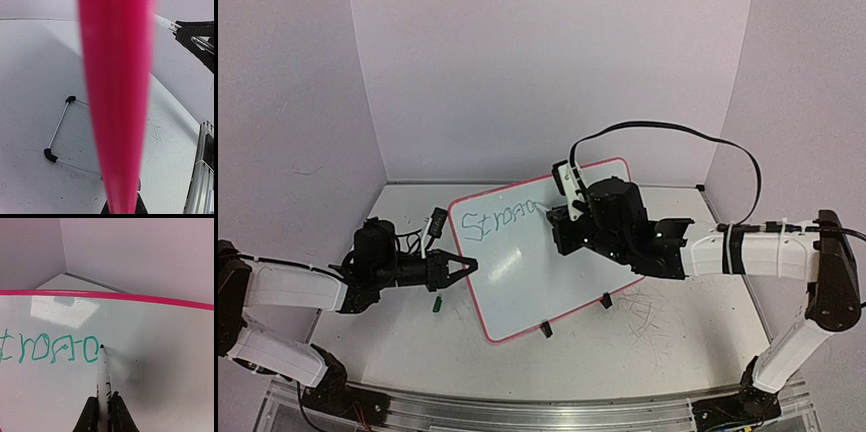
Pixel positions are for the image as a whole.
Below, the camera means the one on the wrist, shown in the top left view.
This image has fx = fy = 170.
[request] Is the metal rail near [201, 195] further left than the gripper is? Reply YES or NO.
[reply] NO.
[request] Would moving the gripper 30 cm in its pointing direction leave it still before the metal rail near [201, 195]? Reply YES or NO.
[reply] NO.
